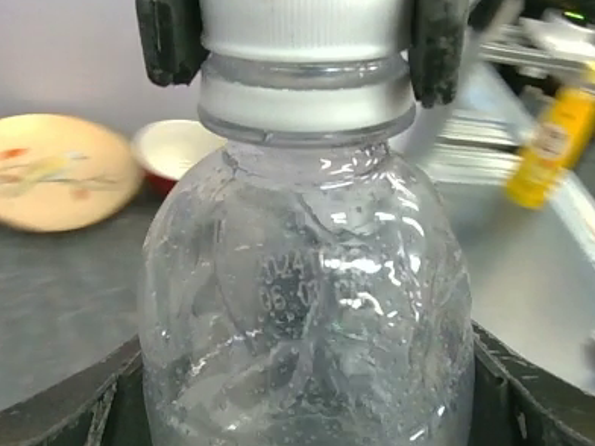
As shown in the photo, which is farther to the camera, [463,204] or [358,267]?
[463,204]

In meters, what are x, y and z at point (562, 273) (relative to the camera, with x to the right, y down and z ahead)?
(0.354, 0.068, 0.776)

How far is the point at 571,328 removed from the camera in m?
0.70

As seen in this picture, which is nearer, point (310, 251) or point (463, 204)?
point (310, 251)

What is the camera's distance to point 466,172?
0.90 metres

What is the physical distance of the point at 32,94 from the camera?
724mm

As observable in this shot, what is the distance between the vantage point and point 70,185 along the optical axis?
0.68 m

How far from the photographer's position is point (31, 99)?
0.73 meters

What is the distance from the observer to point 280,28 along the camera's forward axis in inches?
3.04

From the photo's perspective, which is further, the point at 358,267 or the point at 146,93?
the point at 146,93

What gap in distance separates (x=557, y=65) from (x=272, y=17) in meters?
1.38

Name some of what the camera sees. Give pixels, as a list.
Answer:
- clear plastic bottle [305, 336]

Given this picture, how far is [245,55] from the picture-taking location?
80 mm

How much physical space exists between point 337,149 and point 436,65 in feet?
0.07

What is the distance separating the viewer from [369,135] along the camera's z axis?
88 millimetres

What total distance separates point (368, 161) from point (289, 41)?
2.4 centimetres

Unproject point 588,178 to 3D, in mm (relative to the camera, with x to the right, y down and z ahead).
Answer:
(1333, -206, 2670)
